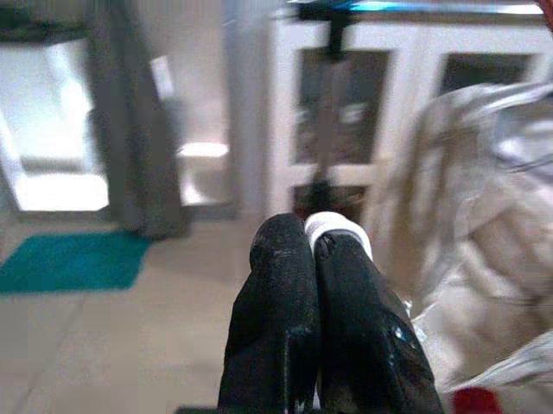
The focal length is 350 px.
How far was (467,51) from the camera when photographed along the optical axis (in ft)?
2.843

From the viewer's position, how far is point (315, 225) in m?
0.086

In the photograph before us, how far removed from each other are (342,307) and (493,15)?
1.048 metres

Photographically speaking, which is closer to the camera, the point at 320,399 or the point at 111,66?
the point at 320,399

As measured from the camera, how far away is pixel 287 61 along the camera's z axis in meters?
0.879

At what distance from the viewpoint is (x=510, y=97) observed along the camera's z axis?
0.382 meters

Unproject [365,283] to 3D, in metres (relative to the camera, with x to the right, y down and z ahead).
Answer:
(0.016, 0.014, 0.064)

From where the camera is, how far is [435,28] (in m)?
0.846

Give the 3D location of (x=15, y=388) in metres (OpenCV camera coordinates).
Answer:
(-0.666, 0.455, 0.882)

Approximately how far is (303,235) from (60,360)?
111.9 centimetres

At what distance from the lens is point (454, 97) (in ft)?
1.546

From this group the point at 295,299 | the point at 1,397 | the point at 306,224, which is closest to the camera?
the point at 295,299

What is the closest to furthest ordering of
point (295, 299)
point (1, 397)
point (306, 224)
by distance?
point (295, 299)
point (306, 224)
point (1, 397)

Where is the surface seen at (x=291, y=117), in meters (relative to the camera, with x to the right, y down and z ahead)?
(0.029, -0.234, 0.913)

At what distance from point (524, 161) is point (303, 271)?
471 millimetres

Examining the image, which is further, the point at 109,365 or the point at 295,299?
the point at 109,365

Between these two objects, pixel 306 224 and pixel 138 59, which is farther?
pixel 138 59

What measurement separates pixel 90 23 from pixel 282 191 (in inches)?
30.56

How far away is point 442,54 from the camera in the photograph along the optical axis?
34.23 inches

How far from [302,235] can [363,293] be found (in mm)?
20

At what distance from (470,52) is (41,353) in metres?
1.375

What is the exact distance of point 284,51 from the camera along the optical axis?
87.4cm

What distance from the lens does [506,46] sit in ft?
2.840
